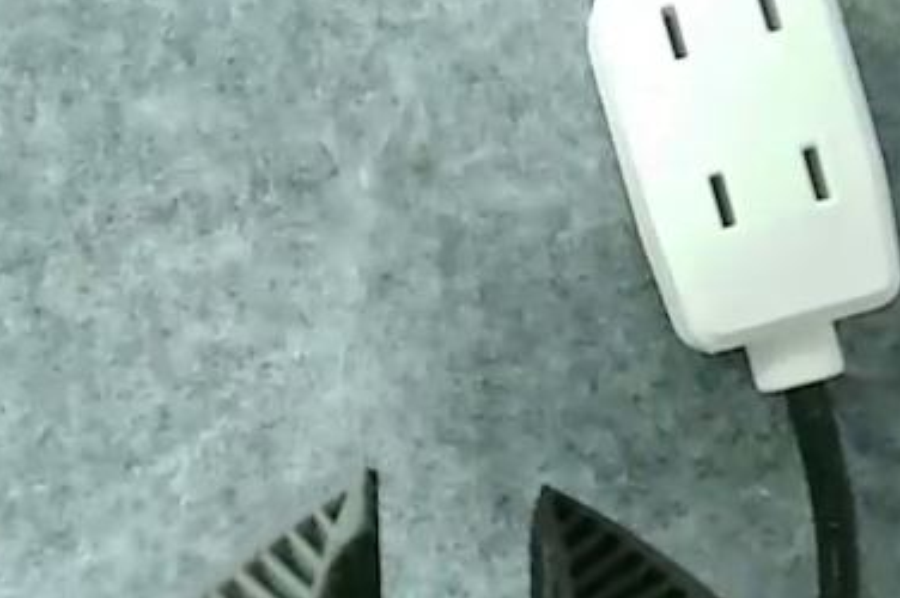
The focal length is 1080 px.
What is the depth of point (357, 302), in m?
0.142
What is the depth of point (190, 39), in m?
0.143
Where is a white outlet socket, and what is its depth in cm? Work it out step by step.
Pixel: (743, 144)
Edges: (626, 184), (870, 114)
Apparent span = sqrt((870 - 626)^2 + (184 - 114)^2) = 254 px
Real span: about 2.8 cm
Depth = focal length * real span / apparent span = 1080 * 2.8 / 254 = 11.9 cm
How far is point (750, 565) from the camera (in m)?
0.140
